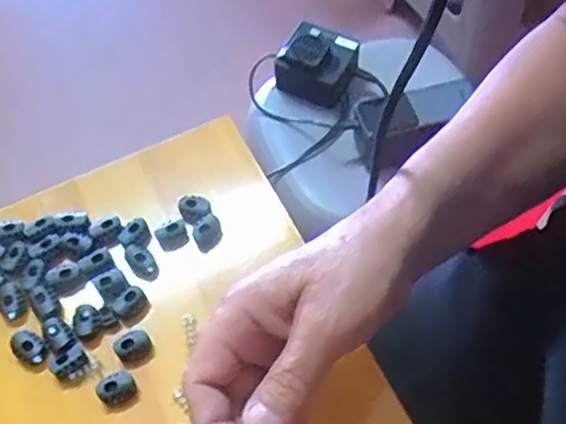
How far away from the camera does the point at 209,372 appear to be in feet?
1.002

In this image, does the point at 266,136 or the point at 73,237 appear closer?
the point at 73,237

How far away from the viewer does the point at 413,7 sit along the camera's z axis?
119.7 centimetres

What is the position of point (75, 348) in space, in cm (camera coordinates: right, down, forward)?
(-12.5, 8.2, 39.7)

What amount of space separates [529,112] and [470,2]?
2.306ft

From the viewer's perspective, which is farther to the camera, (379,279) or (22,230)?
(22,230)

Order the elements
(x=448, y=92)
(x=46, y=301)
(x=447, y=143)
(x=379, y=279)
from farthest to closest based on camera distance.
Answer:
(x=448, y=92) → (x=46, y=301) → (x=447, y=143) → (x=379, y=279)

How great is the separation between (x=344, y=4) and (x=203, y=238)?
1.584 m

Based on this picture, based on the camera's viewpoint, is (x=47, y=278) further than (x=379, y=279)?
Yes

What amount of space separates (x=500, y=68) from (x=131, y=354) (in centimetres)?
29.1

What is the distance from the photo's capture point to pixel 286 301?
1.002 ft

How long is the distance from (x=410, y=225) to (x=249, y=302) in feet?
0.287

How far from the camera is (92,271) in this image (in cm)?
42.2

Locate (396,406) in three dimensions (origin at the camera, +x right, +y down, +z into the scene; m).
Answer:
(0.063, 0.108, 0.365)

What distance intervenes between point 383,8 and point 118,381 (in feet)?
3.402

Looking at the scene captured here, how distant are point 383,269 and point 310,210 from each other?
0.377 m

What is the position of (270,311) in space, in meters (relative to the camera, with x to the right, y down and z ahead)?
(-0.006, 0.046, 0.305)

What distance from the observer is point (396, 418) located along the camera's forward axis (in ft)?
1.191

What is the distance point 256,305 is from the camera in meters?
0.306

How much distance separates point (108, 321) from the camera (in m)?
0.407

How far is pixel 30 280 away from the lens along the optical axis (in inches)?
16.50

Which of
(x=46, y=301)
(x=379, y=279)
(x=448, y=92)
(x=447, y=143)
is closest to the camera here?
(x=379, y=279)

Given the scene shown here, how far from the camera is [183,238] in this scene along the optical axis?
436 mm
